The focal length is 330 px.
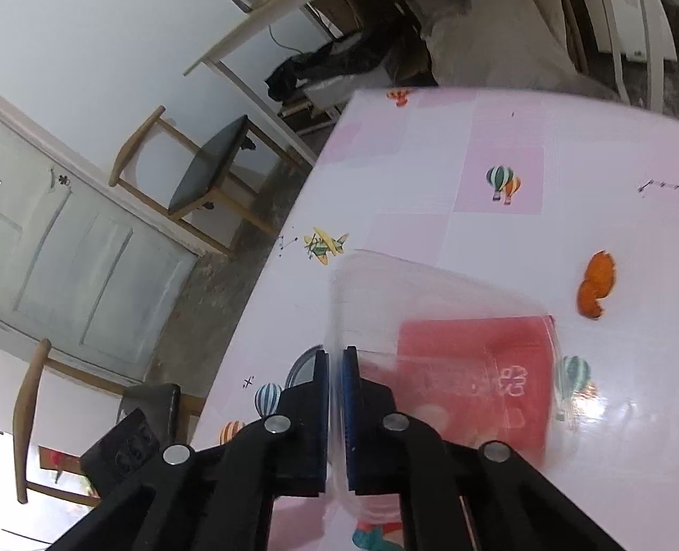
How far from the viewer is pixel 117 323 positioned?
1.376 m

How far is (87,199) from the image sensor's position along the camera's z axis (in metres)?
1.185

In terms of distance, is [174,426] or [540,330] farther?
[174,426]

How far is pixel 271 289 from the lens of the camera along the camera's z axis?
0.429m

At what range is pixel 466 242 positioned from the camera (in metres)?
0.301

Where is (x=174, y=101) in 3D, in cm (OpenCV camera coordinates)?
(-71.9, -77.2, 115.8)

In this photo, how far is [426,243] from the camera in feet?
1.073

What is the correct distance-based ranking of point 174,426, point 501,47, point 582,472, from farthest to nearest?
1. point 501,47
2. point 174,426
3. point 582,472

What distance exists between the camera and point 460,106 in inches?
15.56

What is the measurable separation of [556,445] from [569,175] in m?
0.250

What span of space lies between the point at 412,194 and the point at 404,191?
14 mm

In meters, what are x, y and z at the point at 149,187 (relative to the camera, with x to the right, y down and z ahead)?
(-0.812, -0.382, 1.196)

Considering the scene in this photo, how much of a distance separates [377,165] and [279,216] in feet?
3.369

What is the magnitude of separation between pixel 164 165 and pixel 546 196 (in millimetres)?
1418

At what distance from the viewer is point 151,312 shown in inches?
59.69

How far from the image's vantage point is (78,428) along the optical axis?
1028 mm

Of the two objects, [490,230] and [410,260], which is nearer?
[490,230]

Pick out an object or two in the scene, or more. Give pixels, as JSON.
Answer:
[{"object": "clear plastic container", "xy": [442, 323]}]
